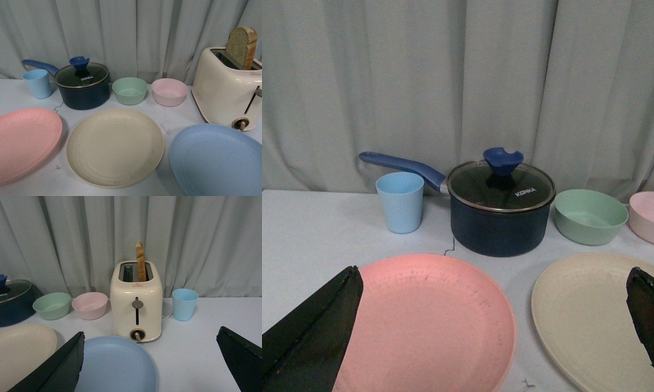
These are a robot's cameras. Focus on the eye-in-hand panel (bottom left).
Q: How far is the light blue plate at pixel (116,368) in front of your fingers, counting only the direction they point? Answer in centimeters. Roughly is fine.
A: About 16 centimeters.
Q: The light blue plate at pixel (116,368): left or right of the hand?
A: Should be left.
